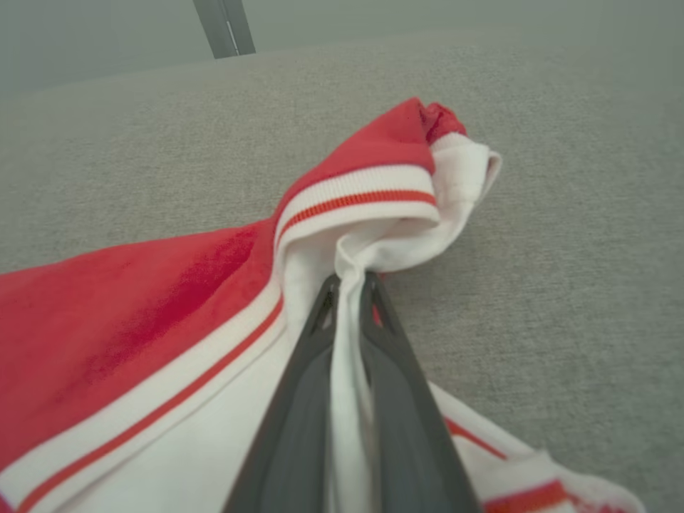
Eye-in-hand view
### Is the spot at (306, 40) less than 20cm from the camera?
No

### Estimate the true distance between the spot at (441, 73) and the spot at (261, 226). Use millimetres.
Approx. 170mm

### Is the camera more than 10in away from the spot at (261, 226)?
No

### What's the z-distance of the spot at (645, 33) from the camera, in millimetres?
Approx. 260mm

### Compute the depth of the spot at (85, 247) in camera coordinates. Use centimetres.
Approx. 16.1cm

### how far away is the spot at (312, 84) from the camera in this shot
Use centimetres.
Approx. 23.8cm

